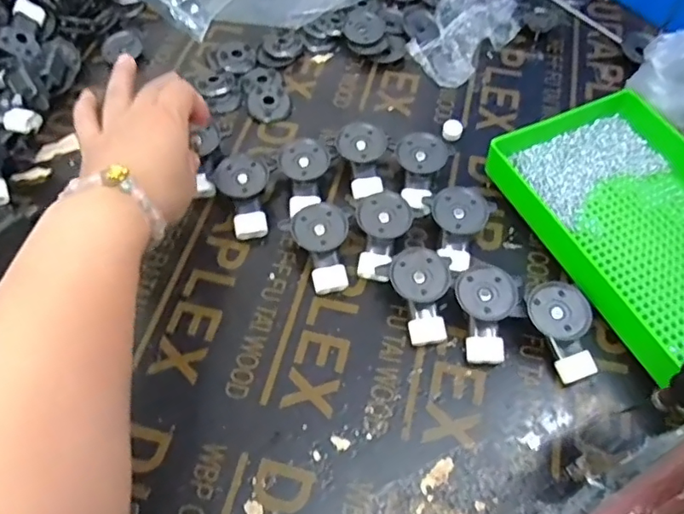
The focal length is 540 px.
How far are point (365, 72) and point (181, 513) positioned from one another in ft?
1.43

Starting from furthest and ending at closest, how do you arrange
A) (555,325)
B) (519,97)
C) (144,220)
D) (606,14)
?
(606,14) > (519,97) > (555,325) > (144,220)

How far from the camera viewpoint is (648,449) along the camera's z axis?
1.139 ft

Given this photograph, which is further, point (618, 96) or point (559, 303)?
point (618, 96)

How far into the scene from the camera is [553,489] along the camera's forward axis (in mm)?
334

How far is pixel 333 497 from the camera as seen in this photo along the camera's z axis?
332 mm

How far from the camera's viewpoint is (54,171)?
1.589 feet

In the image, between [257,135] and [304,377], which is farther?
[257,135]

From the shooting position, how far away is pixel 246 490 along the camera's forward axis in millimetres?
334

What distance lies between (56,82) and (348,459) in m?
0.43

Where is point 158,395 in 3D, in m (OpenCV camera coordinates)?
(-0.127, 0.096, 0.367)

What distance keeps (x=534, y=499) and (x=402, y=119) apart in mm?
343

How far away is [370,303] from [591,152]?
0.24 metres

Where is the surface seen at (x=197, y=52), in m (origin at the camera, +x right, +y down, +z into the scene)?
(-0.151, -0.213, 0.571)

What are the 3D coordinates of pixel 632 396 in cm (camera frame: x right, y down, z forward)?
(20.2, 9.7, 36.9)

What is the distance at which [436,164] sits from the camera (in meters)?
0.45

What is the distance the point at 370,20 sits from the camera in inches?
22.52

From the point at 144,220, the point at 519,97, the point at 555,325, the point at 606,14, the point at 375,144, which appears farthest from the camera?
the point at 606,14

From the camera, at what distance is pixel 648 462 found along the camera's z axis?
0.34m

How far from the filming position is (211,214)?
0.45m

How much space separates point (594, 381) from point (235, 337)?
25.7cm

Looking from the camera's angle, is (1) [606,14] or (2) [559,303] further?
(1) [606,14]

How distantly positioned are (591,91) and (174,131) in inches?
15.83
